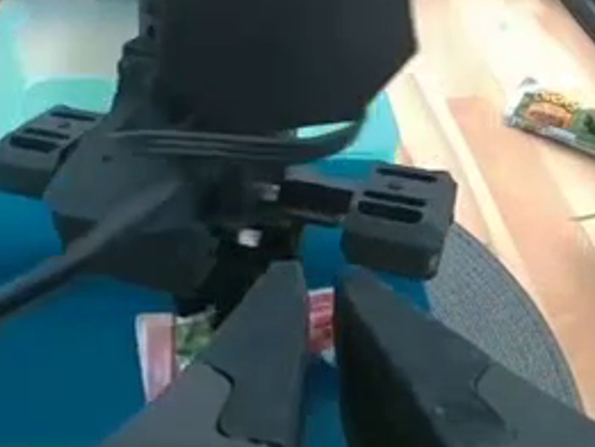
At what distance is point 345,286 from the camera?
0.100 m

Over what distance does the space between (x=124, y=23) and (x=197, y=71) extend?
1.260 ft

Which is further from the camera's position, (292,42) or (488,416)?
(292,42)

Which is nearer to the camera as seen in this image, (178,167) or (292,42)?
(292,42)

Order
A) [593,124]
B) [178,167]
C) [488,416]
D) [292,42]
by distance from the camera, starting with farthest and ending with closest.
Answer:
1. [593,124]
2. [178,167]
3. [292,42]
4. [488,416]

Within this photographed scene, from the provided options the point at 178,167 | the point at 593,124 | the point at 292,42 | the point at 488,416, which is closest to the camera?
the point at 488,416

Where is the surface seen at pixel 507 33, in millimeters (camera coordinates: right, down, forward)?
(175, -161, 622)

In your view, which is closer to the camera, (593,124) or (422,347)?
(422,347)

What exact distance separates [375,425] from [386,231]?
163 mm

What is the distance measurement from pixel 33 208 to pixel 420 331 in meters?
0.350

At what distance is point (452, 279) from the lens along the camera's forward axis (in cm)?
42.8

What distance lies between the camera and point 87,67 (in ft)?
1.785

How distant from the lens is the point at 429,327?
0.085 metres

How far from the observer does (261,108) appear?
18.9cm

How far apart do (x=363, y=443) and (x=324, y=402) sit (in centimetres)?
28.0

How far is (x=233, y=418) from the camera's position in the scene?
0.064 m

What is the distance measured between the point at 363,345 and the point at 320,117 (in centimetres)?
11.0

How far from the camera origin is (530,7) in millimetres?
654

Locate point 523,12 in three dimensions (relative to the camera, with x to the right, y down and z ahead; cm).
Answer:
(19.6, -18.5, 64.7)

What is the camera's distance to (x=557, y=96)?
524 millimetres

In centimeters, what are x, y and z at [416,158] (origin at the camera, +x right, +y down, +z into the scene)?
(7.9, -4.5, 50.4)

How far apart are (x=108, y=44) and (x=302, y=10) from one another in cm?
40.1

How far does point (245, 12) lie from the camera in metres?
0.170
